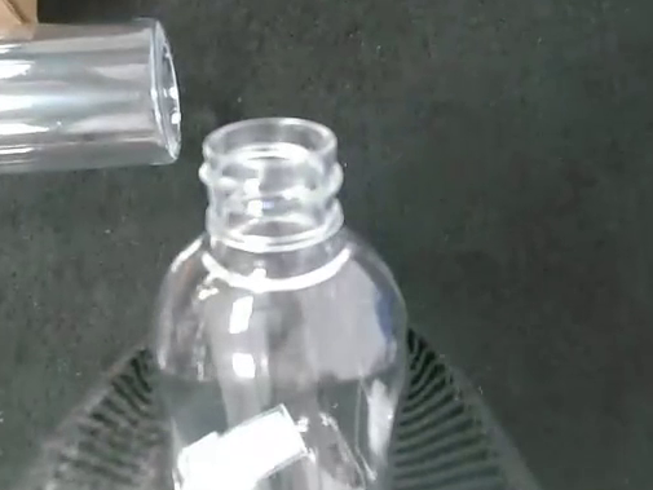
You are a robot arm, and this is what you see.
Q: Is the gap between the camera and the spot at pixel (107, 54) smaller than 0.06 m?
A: No
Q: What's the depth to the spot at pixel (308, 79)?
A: 20.0 cm
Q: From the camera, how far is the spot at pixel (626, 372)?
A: 20.3 cm
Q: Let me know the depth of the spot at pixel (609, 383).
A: 20.2 cm
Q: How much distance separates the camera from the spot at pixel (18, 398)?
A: 18.2 cm
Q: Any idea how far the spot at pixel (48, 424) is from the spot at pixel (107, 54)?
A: 11.4 cm
